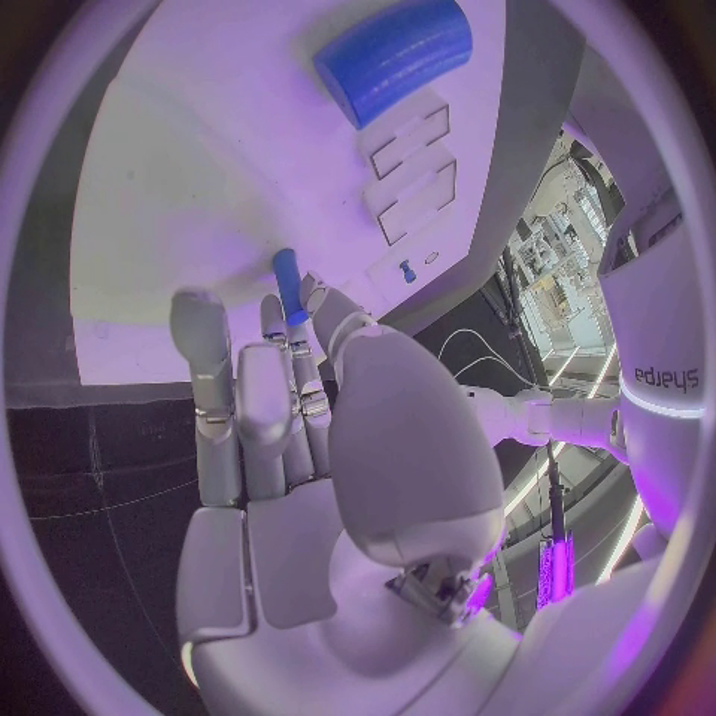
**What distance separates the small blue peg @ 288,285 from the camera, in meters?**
Roughly 0.119 meters.

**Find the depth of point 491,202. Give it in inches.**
Roughly 7.5 inches.

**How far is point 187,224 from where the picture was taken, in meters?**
Roughly 0.079 meters.

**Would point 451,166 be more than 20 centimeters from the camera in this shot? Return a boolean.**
False

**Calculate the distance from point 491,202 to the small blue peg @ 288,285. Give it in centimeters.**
Roughly 26.3 centimeters.

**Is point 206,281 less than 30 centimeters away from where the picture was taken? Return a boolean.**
True

